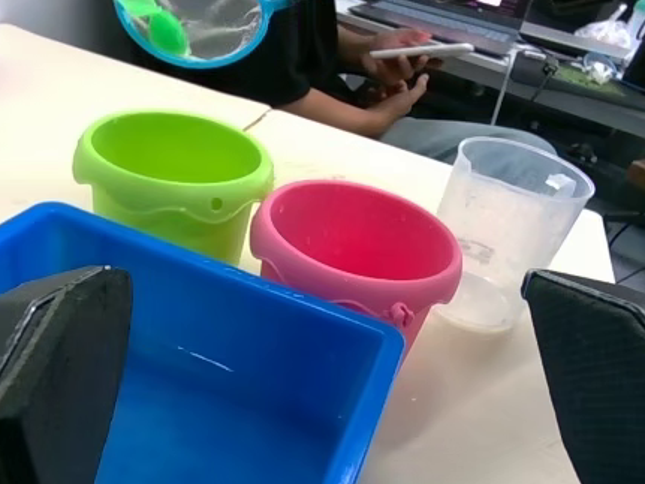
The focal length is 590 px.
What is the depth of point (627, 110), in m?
1.010
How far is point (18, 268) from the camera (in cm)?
28.5
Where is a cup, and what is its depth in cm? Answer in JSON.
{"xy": [511, 219], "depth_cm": 39.7}
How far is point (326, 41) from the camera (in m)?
0.967
